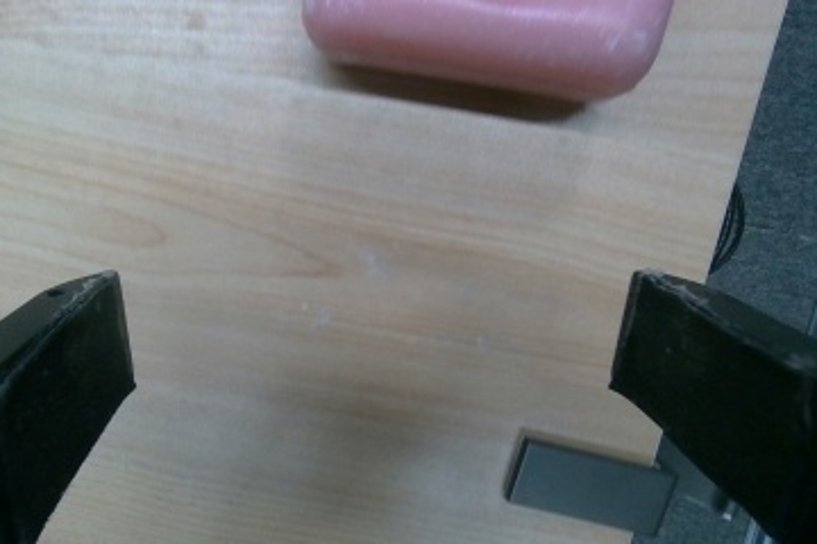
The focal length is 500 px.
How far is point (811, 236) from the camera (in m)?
0.592
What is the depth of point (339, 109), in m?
0.132
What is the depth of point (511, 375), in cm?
14.0
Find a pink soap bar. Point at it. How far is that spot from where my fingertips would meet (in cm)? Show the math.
Where the fingertips would meet: at (383, 300), depth: about 11.2 cm
Pink soap bar: at (570, 51), depth: about 10.1 cm
Forward = object depth - fingertip depth = 10.1 - 11.2 = -1.1 cm
Right of the fingertips: about 3.8 cm
Down from the fingertips: about -5.2 cm
Straight-line distance = sqrt(forward^2 + right^2 + down^2) = sqrt((-1.1)^2 + 3.8^2 + (-5.2)^2) = 6.5 cm
